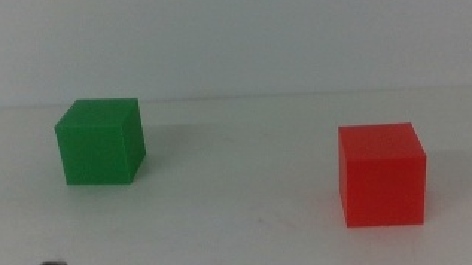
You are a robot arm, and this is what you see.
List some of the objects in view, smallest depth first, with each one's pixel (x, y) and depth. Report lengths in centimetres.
- red cube: [381, 167], 41.9 cm
- green cube: [100, 142], 50.5 cm

